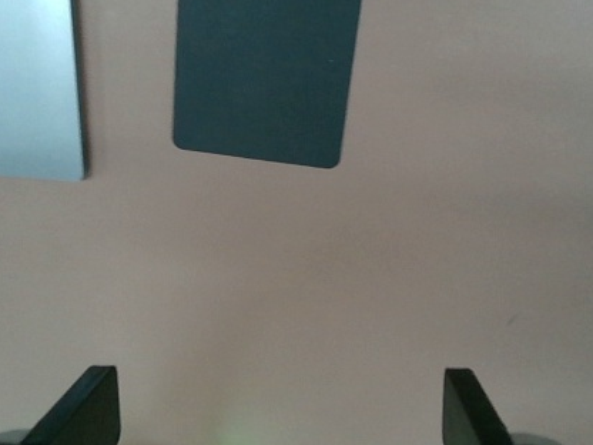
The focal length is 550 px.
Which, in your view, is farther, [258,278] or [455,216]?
[258,278]

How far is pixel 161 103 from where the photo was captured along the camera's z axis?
526mm

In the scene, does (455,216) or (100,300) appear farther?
(100,300)

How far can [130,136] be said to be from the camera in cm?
54.2

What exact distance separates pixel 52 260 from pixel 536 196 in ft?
1.658

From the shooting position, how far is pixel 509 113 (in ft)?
1.634

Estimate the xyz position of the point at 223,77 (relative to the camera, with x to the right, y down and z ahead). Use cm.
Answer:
(-6.8, -13.5, 51.0)

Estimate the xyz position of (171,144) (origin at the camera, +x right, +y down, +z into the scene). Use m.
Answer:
(-0.122, -0.077, 0.541)

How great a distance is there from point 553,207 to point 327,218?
0.726 feet

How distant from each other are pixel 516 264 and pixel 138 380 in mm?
438

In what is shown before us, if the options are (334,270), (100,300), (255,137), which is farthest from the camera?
(100,300)

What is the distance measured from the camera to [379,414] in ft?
2.098

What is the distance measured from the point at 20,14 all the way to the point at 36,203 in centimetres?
18.8

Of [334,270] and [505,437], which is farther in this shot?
[334,270]

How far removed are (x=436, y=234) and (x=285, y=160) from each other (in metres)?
0.168

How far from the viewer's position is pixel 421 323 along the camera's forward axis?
59.0 cm

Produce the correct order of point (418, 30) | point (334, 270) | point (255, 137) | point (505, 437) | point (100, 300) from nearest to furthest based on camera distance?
1. point (505, 437)
2. point (418, 30)
3. point (255, 137)
4. point (334, 270)
5. point (100, 300)

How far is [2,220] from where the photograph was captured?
591 mm

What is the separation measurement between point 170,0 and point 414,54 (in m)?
0.225

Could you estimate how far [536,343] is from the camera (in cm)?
58.5

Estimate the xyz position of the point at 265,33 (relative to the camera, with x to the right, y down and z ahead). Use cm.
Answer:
(-2.8, -17.1, 49.1)

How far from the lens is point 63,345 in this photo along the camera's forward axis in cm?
64.6

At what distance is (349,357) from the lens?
2.015 ft
